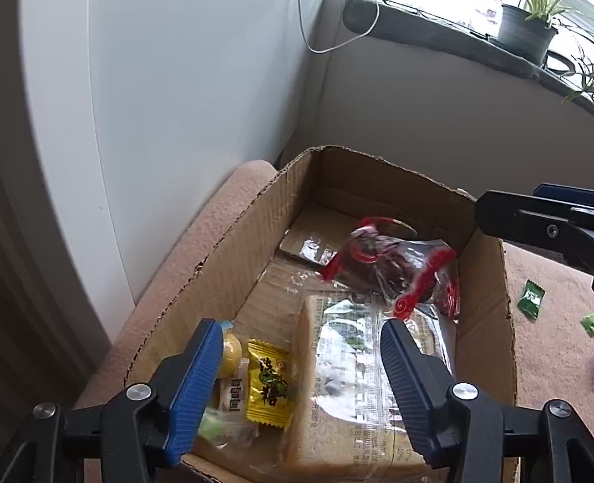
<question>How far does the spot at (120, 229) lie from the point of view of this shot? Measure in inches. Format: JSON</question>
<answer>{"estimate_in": 7.2}</answer>
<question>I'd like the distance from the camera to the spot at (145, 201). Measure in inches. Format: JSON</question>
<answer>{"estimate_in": 8.1}</answer>
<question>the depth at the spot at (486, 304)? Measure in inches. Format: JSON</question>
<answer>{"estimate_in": 8.1}</answer>
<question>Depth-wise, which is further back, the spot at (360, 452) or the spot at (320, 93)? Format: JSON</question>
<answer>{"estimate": "spot at (320, 93)"}</answer>
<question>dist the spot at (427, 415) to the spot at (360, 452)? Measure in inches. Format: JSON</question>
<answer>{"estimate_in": 3.0}</answer>
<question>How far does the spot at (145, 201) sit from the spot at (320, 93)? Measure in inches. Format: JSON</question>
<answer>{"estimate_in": 23.1}</answer>
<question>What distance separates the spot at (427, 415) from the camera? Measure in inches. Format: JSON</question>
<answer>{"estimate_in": 2.6}</answer>
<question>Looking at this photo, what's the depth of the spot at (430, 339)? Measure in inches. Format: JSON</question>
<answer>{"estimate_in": 6.9}</answer>
